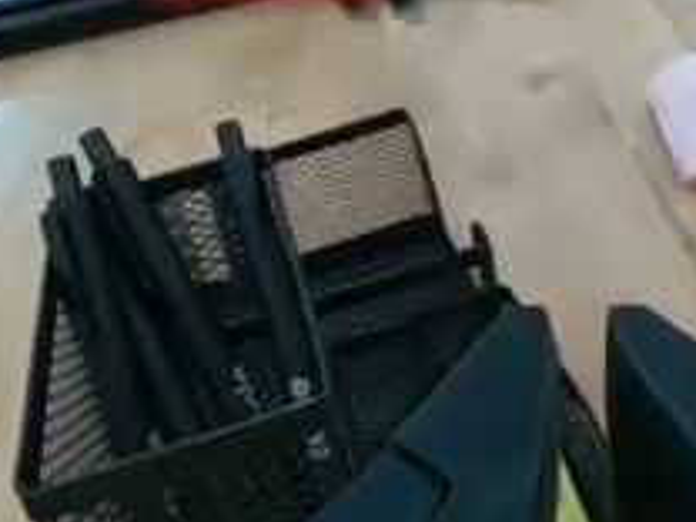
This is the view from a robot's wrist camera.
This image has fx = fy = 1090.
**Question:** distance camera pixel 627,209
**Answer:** Approximately 39.1 cm.

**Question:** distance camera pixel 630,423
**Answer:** Approximately 9.1 cm.

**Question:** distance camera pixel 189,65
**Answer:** Approximately 63.4 cm.

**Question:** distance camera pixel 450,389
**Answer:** Approximately 8.5 cm.

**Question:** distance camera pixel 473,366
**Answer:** Approximately 9.0 cm.

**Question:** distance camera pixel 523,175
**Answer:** Approximately 43.0 cm.

